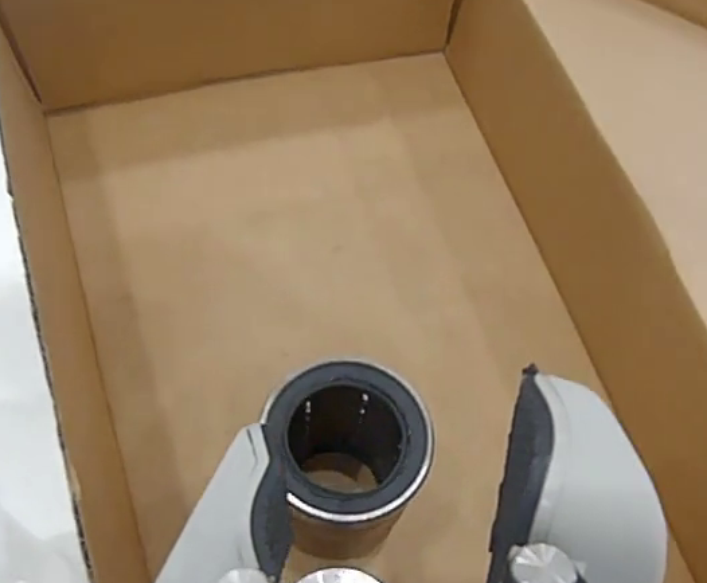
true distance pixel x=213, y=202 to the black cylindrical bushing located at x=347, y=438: 14 cm
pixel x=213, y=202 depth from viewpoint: 31 cm
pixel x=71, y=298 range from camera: 25 cm
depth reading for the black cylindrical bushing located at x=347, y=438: 22 cm
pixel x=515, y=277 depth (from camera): 30 cm
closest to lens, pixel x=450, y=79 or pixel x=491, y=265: pixel x=491, y=265
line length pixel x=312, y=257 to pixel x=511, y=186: 10 cm
